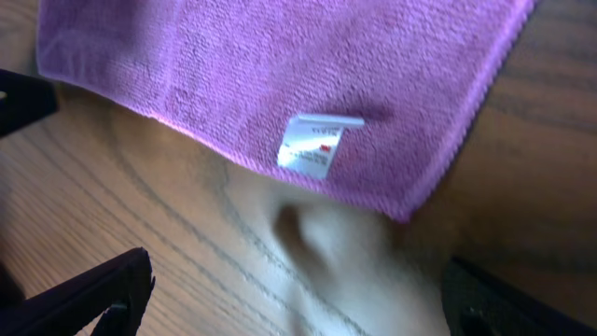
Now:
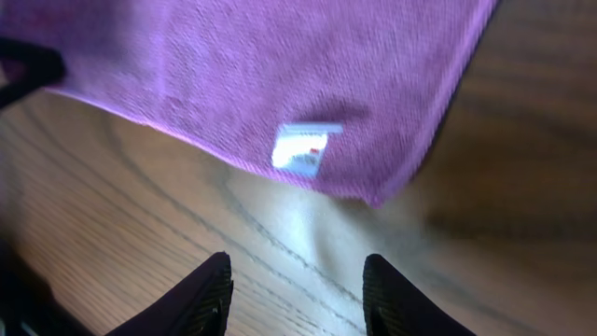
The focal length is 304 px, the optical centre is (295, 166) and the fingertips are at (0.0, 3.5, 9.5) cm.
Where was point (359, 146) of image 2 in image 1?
[376, 145]
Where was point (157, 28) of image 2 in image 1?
[171, 19]
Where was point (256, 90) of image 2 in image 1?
[267, 81]
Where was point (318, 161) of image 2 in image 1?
[329, 161]
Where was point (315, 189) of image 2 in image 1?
[326, 194]
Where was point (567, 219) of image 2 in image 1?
out of view
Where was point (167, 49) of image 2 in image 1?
[179, 40]
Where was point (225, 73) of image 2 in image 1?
[236, 65]
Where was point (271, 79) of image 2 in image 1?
[285, 70]
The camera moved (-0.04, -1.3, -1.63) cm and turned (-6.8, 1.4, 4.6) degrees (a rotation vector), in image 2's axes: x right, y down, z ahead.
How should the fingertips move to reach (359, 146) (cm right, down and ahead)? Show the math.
Match in image 1: (376, 145)
Lens distortion: small
Corrected for the turn = (376, 145) rotated by (6.8, -1.4, -4.6) degrees = (366, 102)
Shift in y = 102 - 146 = -44 px
Pixels from centre = 102 - 166 = -64 px
Depth = (focal length * move down - pixels from centre * move ahead) / shift = (304 * (-1.3) - (-64) * (-1.63)) / (-44) = (-395.2 - 104.32) / (-44) = -499.52 / (-44) = 11.4 cm
Right of the camera = (x - centre x) * depth / focal length = (359 - 295) * 11.4 / 304 = 2.4 cm
Down from the camera = (y - centre y) * depth / focal length = (146 - 166) * 11.4 / 304 = -0.8 cm
Offset = (right, down, depth) - fingertips = (2.4, -0.8, 11.4) - (0.0, 3.5, 9.5) = (2.4, -4.3, 1.9) cm
Between the fingers? no
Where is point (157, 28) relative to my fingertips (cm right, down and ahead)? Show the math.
Match in image 1: (171, 19)
Lens distortion: small
Corrected for the turn = (171, 19) rotated by (6.8, -1.4, -4.6) degrees = (140, -19)
Shift in y = -19 - 28 = -47 px
Pixels from centre = -19 - 166 = -185 px
Depth = (focal length * move down - pixels from centre * move ahead) / shift = (304 * (-1.3) - (-185) * (-1.63)) / (-47) = (-395.2 - 301.55) / (-47) = -696.75 / (-47) = 14.8 cm
Right of the camera = (x - centre x) * depth / focal length = (157 - 295) * 14.8 / 304 = -6.7 cm
Down from the camera = (y - centre y) * depth / focal length = (28 - 166) * 14.8 / 304 = -6.7 cm
Offset = (right, down, depth) - fingertips = (-6.7, -6.7, 14.8) - (0.0, 3.5, 9.5) = (-6.7, -10.2, 5.3) cm
Between the fingers? no
